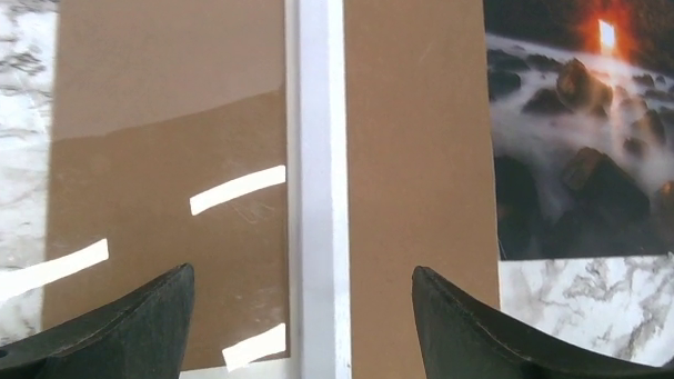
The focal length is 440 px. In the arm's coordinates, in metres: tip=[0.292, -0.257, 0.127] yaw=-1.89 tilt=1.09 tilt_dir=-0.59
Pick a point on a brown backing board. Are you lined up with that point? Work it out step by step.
Brown backing board: pixel (421, 168)
Spot straight below the gripper: (222, 281)
Error right in the picture ≈ 0.142 m
Error up in the picture ≈ 0.083 m
Picture right, in the arm's axes = (cos(yaw), sin(yaw)) = (cos(-1.89), sin(-1.89)) = (-0.314, -0.949)
Picture up, in the arm's axes = (-sin(yaw), cos(yaw)) = (0.949, -0.314)
Move = error right · picture right + error up · picture up = 0.142 · (-0.314, -0.949) + 0.083 · (0.949, -0.314) = (0.034, -0.161) m
Target = tip + move = (0.292, -0.257) + (0.034, -0.161) = (0.326, -0.418) m
Length of the move = √(0.034² + (-0.161)²) = 0.165 m
Lined up (within 0.02 m)? 0.165 ≥ 0.02, so no
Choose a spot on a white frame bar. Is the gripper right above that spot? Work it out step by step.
White frame bar: pixel (317, 182)
Spot straight below the gripper: (222, 281)
Error right in the picture ≈ 0.049 m
Error up in the picture ≈ 0.058 m
Picture right, in the arm's axes = (cos(yaw), sin(yaw)) = (cos(-1.89), sin(-1.89)) = (-0.314, -0.949)
Picture up, in the arm's axes = (-sin(yaw), cos(yaw)) = (0.949, -0.314)
Move = error right · picture right + error up · picture up = 0.049 · (-0.314, -0.949) + 0.058 · (0.949, -0.314) = (0.040, -0.065) m
Target = tip + move = (0.292, -0.257) + (0.040, -0.065) = (0.332, -0.322) m
Length of the move = √(0.040² + (-0.065)²) = 0.076 m
Lined up (within 0.02 m)? 0.076 ≥ 0.02, so no
